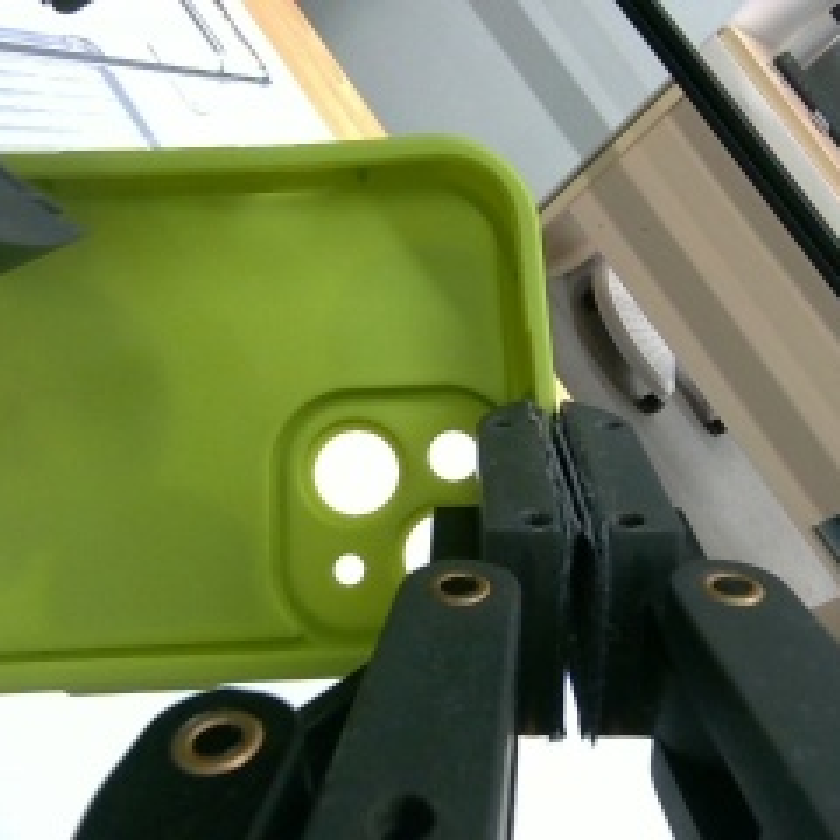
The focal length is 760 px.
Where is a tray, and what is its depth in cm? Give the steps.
Location: (43, 516)
Edge pixels: (128, 151), (153, 686)
Span in pixels = √((153 - 128)² + (686 - 151)²) = 536 px
Actual span ≈ 6.7 cm
Distance = focal length × actual span / span in pixels = 760 × 6.7 / 536 = 9.5 cm
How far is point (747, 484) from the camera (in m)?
2.17
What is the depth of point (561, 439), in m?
0.09
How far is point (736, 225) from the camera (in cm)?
135.9
